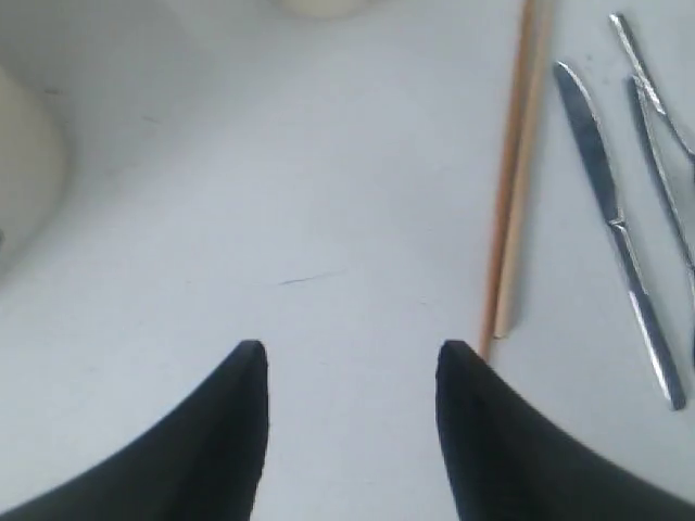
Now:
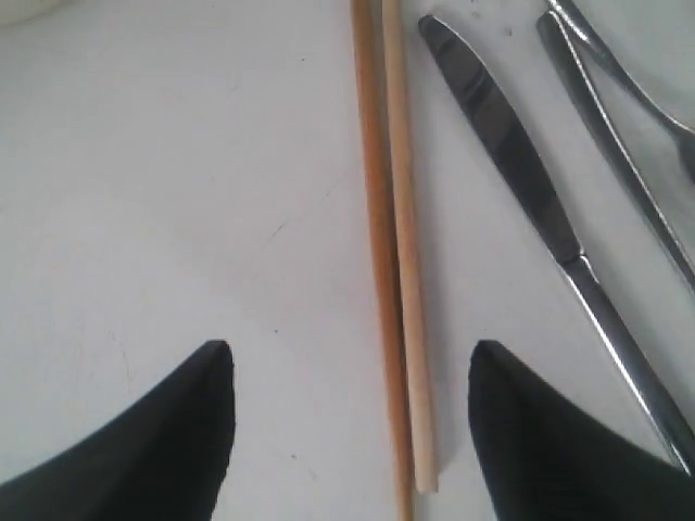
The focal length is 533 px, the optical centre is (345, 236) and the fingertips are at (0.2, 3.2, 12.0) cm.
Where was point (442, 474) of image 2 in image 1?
[512, 329]
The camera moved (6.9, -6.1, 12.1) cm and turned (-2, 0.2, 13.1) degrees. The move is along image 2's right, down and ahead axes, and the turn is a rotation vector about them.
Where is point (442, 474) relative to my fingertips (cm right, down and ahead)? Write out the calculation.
Match in image 1: (512, 329)
Lens distortion: small
Without the rotation = (512, 329) rotated by (2, -0.2, -13.1) degrees = (524, 270)
Shift in y = 270 − 474 = -204 px
Pixels from centre = 270 − 236 = 34 px
Depth = (focal length × move down − pixels from centre × move ahead) ÷ shift = (533 × (-6.1) − 34 × 12.1) ÷ (-204) = (-3251.3 − 411.4) ÷ (-204) = -3662.7 ÷ (-204) = 18.0 cm
Right of the camera = (x − centre x) × depth ÷ focal length = (442 − 345) × 18.0 ÷ 533 = 3.3 cm
Down from the camera = (y − centre y) × depth ÷ focal length = (474 − 236) × 18.0 ÷ 533 = 8.0 cm
Offset = (right, down, depth) − fingertips = (3.3, 8.0, 18.0) − (0.2, 3.2, 12.0) = (3.1, 4.8, 6.0) cm
Between the fingers? no
